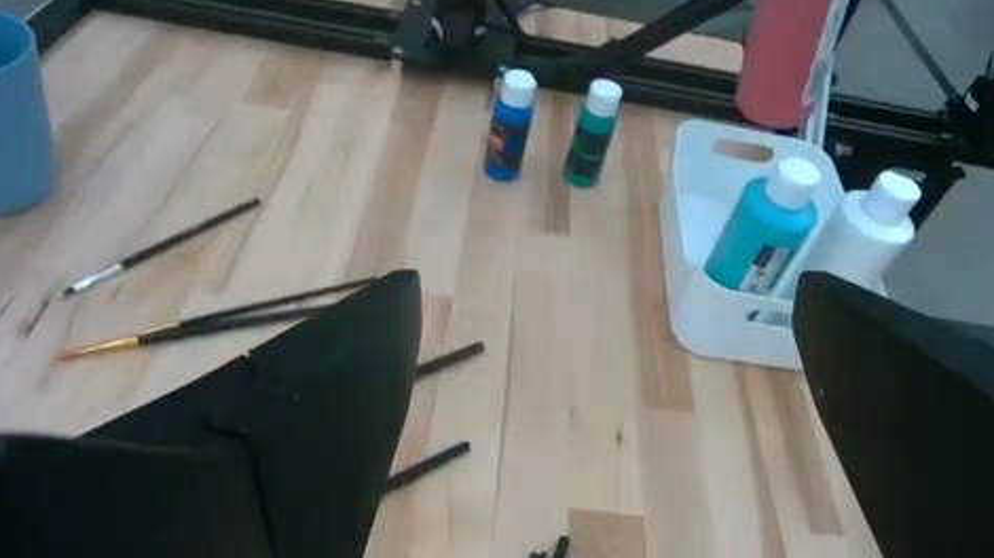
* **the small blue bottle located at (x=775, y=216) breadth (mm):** 47
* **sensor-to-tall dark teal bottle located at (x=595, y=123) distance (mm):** 581
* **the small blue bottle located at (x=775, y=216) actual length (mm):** 97
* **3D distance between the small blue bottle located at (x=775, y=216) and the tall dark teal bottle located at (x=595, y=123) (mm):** 201
